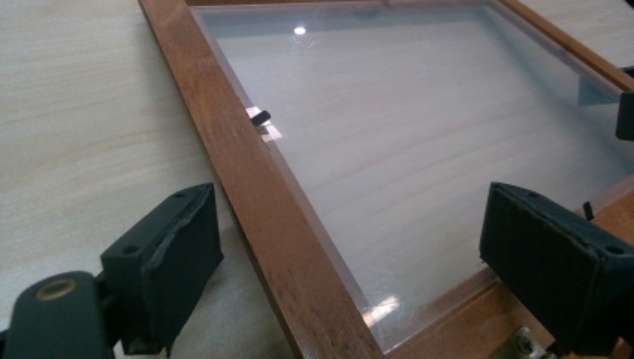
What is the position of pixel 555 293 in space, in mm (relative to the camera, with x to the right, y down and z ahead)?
(53, 25, 71)

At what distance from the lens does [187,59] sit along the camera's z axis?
0.358ft

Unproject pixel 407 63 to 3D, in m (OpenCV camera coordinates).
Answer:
(0.056, -0.072, 0.201)

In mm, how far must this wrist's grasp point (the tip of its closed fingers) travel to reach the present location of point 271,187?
35

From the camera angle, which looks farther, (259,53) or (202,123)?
(259,53)

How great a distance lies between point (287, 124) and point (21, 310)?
0.117 metres

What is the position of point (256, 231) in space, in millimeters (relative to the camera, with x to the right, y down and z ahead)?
(-15, 12, 79)

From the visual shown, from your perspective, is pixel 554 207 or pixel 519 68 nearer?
pixel 554 207

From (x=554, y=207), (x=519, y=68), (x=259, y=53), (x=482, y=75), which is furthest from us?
(x=519, y=68)

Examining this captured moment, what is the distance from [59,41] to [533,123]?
264mm

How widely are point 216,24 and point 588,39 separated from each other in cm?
34.1

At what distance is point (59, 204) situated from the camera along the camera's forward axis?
0.109 metres

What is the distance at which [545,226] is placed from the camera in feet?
0.240

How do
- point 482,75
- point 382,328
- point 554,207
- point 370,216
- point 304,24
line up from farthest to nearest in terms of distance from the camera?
point 482,75, point 304,24, point 370,216, point 382,328, point 554,207

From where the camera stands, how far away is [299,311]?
0.233ft

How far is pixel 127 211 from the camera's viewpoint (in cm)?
11.4

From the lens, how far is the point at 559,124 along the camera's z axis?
222 mm

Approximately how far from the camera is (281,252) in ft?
0.253

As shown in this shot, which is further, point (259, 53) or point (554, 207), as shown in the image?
point (259, 53)

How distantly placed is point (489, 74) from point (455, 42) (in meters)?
0.033

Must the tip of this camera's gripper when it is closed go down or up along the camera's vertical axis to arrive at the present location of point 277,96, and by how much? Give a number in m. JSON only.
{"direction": "up", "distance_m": 0.048}

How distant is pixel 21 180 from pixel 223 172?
0.257ft

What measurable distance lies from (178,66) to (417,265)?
119 millimetres

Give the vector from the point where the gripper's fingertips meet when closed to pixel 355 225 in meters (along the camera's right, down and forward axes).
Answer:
(0.007, 0.012, 0.025)

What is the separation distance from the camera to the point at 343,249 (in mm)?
132

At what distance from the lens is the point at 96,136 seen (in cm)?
12.3

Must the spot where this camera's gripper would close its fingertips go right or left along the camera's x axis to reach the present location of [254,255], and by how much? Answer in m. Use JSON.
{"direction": "left", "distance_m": 0.024}
